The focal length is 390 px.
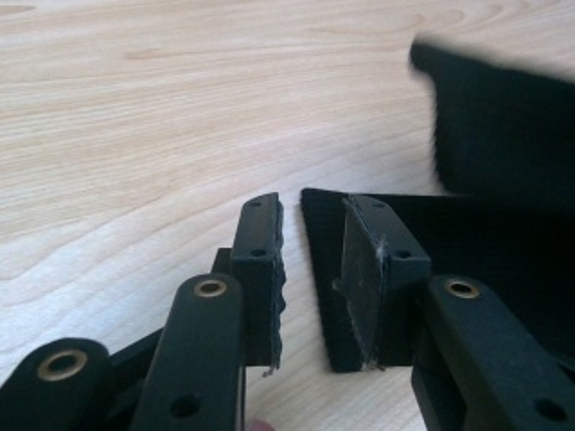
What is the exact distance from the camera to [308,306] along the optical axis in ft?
0.481

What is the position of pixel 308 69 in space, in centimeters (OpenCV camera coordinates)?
(1.2, -8.6, 22.9)

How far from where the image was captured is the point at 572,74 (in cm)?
28.8

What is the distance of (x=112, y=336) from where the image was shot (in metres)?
0.128

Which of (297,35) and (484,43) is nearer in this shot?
(297,35)

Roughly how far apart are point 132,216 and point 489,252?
154 millimetres

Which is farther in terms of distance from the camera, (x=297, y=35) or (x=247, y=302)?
(x=297, y=35)

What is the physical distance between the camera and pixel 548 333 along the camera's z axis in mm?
157

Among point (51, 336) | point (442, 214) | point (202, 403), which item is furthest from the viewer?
point (442, 214)

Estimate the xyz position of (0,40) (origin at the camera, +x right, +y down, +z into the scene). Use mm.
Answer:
(-144, -88, 191)

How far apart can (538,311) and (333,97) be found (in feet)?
0.468

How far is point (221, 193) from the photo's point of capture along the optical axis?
0.550ft

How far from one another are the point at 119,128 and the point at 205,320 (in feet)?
0.467

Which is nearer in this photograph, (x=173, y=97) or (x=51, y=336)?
(x=51, y=336)

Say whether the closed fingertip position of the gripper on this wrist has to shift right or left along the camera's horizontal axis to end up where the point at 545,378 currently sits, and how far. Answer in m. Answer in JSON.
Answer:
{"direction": "right", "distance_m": 0.026}

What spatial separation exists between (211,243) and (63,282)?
2.11 inches

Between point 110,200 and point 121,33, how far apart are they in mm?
114

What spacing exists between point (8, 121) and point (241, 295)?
0.524 ft

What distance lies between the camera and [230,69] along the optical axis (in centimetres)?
21.4

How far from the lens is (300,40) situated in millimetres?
244

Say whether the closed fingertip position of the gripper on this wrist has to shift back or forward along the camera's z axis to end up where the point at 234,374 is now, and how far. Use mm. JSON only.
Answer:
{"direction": "back", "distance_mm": 61}

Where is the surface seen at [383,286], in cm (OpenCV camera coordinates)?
(1.7, 1.3, 7.1)

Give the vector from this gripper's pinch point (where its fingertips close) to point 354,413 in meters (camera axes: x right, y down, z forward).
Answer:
(0.016, 0.059, 0.017)

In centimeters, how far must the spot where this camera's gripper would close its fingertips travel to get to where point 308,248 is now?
4.8

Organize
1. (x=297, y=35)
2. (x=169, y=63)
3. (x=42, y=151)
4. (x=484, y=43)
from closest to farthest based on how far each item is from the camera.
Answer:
(x=42, y=151), (x=169, y=63), (x=297, y=35), (x=484, y=43)

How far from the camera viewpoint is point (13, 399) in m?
0.050

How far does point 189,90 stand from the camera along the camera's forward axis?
0.650ft
